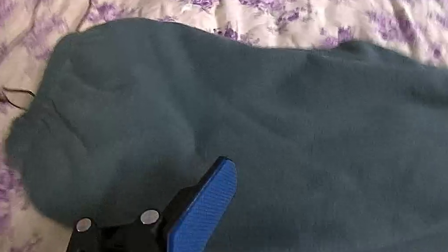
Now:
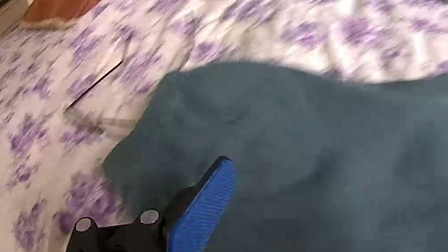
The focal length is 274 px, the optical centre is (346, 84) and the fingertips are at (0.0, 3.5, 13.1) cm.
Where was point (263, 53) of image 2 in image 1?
[156, 13]
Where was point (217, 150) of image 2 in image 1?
[107, 122]
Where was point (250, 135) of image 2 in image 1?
[137, 104]
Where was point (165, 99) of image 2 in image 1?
[57, 66]
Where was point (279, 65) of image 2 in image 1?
[167, 25]
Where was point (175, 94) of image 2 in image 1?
[66, 60]
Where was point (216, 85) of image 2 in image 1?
[104, 48]
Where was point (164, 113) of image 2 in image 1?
[56, 81]
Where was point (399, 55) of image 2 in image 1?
[298, 18]
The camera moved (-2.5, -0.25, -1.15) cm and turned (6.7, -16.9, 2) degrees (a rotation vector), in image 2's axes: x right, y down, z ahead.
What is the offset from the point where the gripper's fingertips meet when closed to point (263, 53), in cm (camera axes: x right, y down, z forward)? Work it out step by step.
Same point in image 1: (156, 13)
Lens distortion: too large to triangulate
Estimated depth ≈ 22.9 cm
Right of the camera ≈ -7.3 cm
Down from the camera ≈ -2.7 cm
From the fingertips = (right, down, depth) - fingertips = (-7.3, -2.7, 22.9) - (0.0, 3.5, 13.1) = (-7.3, -6.2, 9.8) cm
Between the fingers? no
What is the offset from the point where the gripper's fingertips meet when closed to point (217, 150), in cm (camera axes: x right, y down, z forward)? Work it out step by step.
Same point in image 1: (107, 122)
Lens distortion: too large to triangulate
Estimated depth ≈ 13.5 cm
Right of the camera ≈ -7.1 cm
Down from the camera ≈ 3.6 cm
From the fingertips = (right, down, depth) - fingertips = (-7.1, 3.6, 13.5) - (0.0, 3.5, 13.1) = (-7.1, 0.1, 0.4) cm
Between the fingers? no
